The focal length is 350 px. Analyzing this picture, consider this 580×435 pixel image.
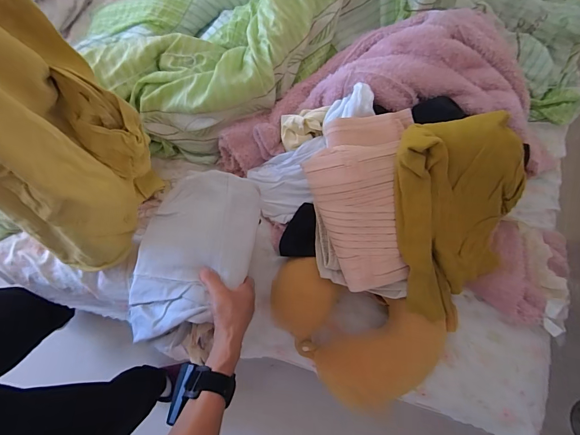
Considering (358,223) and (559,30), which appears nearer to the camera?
(358,223)

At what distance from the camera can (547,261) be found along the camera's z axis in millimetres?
672

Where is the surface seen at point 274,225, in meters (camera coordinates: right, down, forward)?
(-0.031, 0.016, 0.702)

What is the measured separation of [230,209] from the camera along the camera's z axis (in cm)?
54.7

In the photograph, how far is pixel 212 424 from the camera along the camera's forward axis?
363mm

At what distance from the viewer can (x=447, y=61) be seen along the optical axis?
66.8 centimetres

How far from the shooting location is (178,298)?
1.599 ft

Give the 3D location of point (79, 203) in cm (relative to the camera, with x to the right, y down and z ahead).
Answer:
(-29.9, -2.0, 49.6)

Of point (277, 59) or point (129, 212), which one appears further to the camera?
point (277, 59)

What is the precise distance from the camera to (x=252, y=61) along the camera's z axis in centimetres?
68.7

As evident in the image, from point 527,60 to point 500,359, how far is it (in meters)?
0.654

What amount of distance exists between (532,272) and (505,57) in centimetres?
43.4

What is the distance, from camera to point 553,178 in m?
0.785

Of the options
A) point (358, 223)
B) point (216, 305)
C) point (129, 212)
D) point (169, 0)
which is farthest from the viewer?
point (169, 0)

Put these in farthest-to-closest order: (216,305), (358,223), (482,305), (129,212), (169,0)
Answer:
(169,0), (482,305), (129,212), (358,223), (216,305)

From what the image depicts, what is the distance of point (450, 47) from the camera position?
26.28 inches

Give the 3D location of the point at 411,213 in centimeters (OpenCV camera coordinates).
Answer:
(19.0, -0.6, 54.4)

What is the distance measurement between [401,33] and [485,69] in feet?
0.614

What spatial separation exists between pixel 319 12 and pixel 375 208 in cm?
45.7

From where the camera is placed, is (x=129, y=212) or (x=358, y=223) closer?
(x=358, y=223)

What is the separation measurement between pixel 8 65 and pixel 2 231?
16.44 inches

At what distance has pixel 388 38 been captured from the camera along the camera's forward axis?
68.3 centimetres

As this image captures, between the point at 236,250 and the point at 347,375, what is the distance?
10.72 inches
